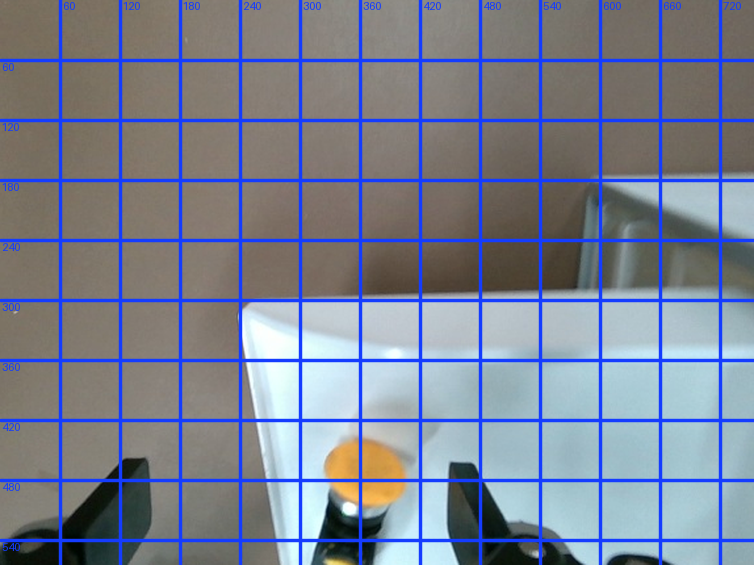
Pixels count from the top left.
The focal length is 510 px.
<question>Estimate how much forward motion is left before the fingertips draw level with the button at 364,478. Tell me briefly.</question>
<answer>6.9 centimeters along the approach axis.</answer>
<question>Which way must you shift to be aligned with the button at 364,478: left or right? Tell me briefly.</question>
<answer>Right, as far as I can tell.</answer>
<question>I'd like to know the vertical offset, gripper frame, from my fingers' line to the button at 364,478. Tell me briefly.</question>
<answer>I'd say 3.7 centimeters down.</answer>
